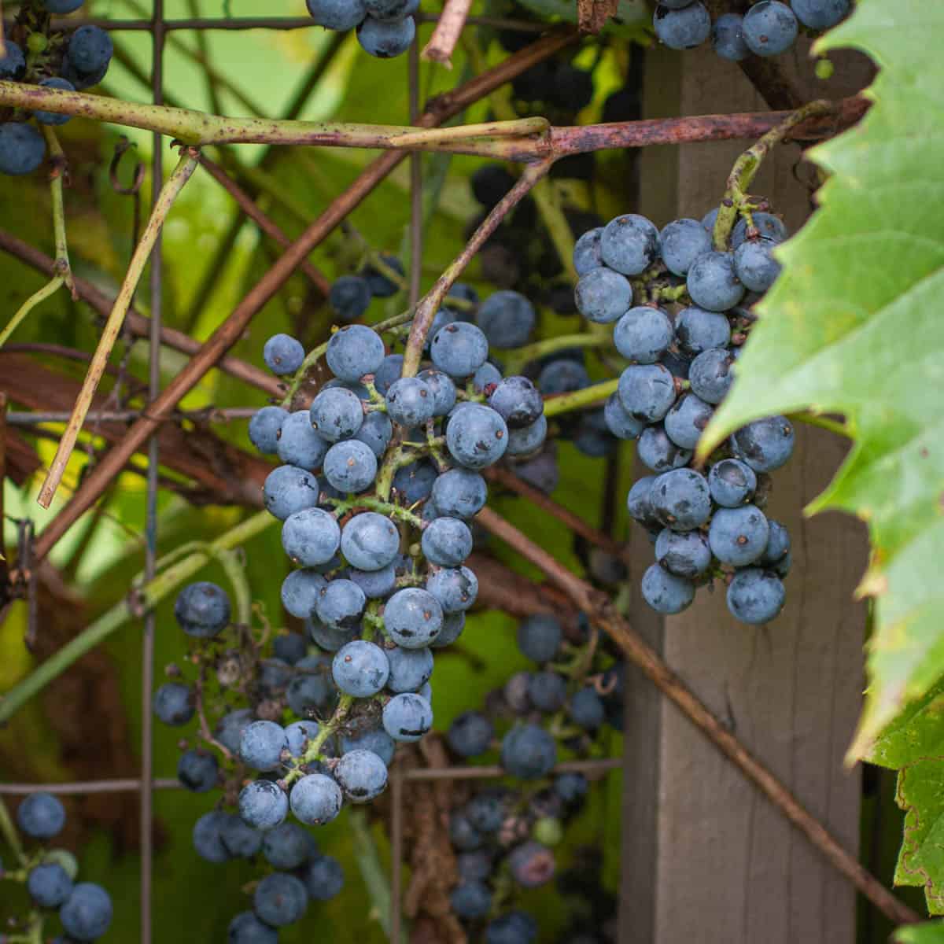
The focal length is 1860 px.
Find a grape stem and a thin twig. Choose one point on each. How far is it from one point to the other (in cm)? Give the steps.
Grape stem: at (115, 321), depth ≈ 41.7 cm
Thin twig: at (698, 716), depth ≈ 51.6 cm
Difference in the image plane ≈ 17.6 cm
Depth difference = 51.6 - 41.7 = 9.9 cm
Total distance = √(difference in the image plane² + depth difference²) = √(17.6² + 9.9²) = 20.2 cm
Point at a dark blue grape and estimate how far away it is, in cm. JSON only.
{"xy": [765, 443], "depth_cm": 40.5}
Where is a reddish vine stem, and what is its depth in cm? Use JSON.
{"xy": [275, 280], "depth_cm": 48.2}
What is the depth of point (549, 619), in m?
0.572
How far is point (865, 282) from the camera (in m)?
0.327
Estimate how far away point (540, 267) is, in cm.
61.7
